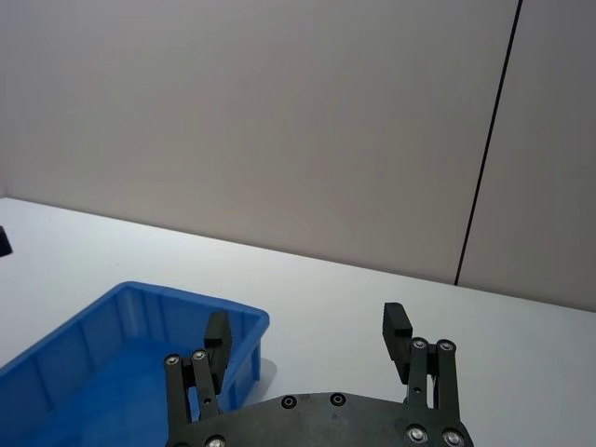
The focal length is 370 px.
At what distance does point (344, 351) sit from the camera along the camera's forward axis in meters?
0.410

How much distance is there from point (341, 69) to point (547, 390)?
442 mm

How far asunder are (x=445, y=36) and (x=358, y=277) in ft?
1.119

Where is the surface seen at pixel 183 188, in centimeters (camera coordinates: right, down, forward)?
(-20.3, -6.1, 64.0)

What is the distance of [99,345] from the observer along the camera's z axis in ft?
1.186

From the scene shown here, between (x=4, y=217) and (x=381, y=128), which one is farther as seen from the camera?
(x=4, y=217)

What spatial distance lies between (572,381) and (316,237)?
0.370 meters

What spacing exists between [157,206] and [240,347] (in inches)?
17.32

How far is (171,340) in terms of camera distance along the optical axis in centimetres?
39.7

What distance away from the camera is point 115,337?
0.384m

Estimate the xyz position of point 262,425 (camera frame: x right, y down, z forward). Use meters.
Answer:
(-0.010, 0.053, 0.096)

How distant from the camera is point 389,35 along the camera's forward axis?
458 mm

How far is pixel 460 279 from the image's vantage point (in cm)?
55.6

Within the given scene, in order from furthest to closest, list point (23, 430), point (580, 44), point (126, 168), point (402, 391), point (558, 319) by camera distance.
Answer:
1. point (126, 168)
2. point (558, 319)
3. point (580, 44)
4. point (402, 391)
5. point (23, 430)

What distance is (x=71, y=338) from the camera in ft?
1.079

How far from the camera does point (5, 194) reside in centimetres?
77.9

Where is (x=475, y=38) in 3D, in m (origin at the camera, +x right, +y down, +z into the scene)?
(0.209, -0.221, 0.432)

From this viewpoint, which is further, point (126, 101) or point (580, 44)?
point (126, 101)

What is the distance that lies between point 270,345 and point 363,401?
0.327m

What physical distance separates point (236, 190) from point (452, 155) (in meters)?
0.335

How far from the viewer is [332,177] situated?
0.553m

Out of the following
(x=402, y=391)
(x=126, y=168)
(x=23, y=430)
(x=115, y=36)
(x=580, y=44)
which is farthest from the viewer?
(x=126, y=168)

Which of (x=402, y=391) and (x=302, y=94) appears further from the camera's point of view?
(x=302, y=94)
